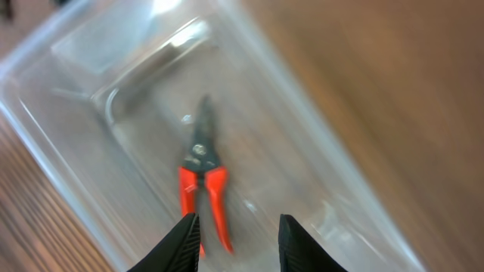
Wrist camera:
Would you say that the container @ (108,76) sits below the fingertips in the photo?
no

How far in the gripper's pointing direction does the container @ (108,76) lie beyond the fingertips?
210 millimeters

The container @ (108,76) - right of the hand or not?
no

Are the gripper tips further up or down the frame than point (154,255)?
up

